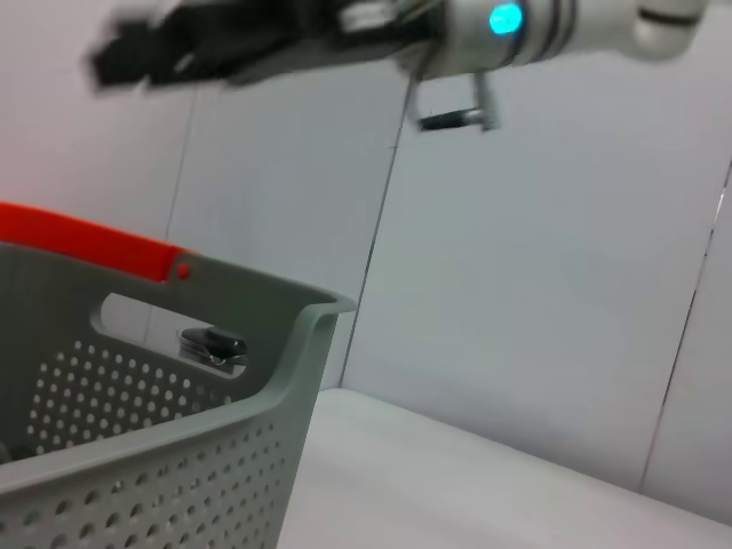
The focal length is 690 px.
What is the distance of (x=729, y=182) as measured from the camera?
2.544 ft

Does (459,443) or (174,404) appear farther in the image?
(459,443)

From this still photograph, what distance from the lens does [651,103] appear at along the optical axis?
2.632 feet

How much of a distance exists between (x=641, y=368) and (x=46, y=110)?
66.6cm

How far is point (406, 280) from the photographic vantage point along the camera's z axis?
90.6 centimetres

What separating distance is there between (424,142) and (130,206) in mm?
459

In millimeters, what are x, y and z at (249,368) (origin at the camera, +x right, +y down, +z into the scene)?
(-59, 49, 378)

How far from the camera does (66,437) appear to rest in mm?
425

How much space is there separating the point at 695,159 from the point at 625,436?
0.324m

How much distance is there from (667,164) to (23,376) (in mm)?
691

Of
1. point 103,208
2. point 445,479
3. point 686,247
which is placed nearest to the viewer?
point 103,208

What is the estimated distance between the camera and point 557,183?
83.8 centimetres

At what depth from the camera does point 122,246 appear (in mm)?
419

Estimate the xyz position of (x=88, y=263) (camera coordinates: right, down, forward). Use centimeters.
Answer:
(-16.3, -0.9, 42.5)

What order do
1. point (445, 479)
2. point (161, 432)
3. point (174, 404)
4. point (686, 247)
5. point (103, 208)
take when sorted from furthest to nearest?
point (686, 247)
point (445, 479)
point (103, 208)
point (174, 404)
point (161, 432)

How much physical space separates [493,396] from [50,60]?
24.48 inches

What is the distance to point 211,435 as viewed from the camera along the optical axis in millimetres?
247

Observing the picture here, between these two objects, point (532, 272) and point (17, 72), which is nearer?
point (17, 72)

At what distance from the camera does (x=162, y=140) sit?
0.551 meters

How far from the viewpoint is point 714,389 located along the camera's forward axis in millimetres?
779

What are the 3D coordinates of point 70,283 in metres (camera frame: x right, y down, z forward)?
(-0.175, 0.002, 0.427)

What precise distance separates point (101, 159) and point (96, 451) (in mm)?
360

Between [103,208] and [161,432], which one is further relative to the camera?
[103,208]
